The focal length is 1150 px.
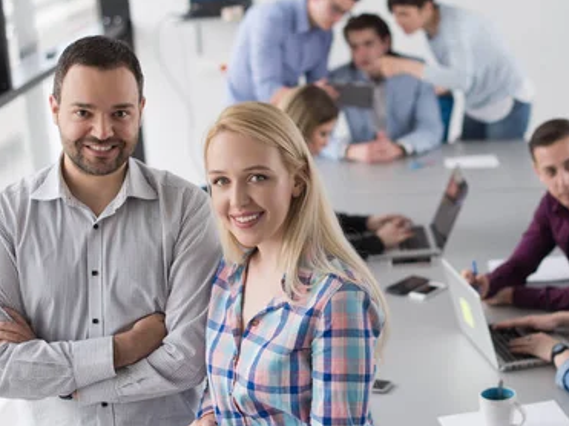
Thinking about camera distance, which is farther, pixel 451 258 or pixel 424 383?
pixel 451 258

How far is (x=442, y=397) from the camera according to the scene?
3.03 meters

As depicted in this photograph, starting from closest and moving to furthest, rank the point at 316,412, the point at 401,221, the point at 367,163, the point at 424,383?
the point at 316,412, the point at 424,383, the point at 401,221, the point at 367,163

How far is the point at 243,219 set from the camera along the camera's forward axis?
2.03m

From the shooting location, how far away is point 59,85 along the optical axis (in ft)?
7.45

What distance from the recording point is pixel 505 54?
221 inches

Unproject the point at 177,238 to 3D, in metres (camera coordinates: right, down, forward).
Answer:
(-0.21, 0.05, 2.31)

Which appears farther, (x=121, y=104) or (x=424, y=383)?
(x=424, y=383)

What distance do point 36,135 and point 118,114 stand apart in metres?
3.91

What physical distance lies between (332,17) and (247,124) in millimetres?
3558

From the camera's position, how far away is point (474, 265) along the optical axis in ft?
12.9

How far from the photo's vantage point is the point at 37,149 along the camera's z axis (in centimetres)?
603

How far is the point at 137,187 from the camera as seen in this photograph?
7.59 feet

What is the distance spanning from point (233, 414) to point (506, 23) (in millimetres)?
5230

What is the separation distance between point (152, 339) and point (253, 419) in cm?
35

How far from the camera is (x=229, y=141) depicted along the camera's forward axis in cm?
203

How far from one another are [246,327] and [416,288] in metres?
1.84

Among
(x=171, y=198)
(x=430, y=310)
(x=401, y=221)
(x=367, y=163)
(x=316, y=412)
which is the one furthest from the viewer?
(x=367, y=163)

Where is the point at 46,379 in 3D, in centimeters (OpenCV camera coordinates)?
(-46, 32, 226)

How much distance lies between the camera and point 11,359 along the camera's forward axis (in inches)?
88.5

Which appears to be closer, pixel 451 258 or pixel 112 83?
pixel 112 83

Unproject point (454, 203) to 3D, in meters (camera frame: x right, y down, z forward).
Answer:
(0.61, -0.04, 4.10)

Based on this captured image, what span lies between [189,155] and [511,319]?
14.0 ft
